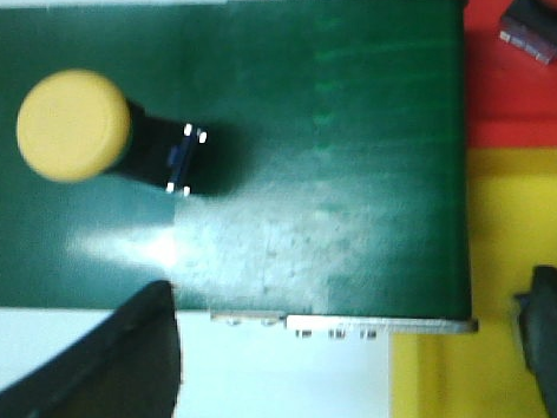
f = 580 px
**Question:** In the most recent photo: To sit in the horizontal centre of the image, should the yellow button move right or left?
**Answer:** Right.

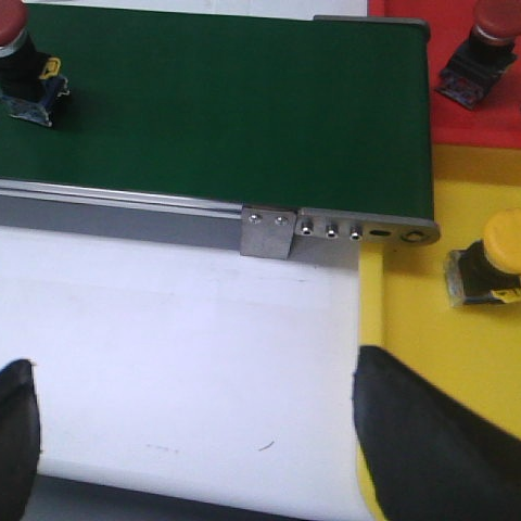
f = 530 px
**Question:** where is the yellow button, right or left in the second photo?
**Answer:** Right.

